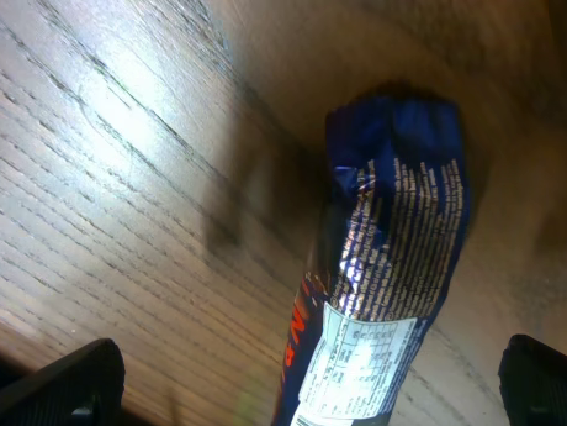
pre-approach gripper alignment for the bright glare: left 0.042 m and up 0.066 m
the blue wrapped snack bar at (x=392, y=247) separation from fingertips: 0.035 m
the bright glare forward offset from fingertips along the tool axis: 0.028 m
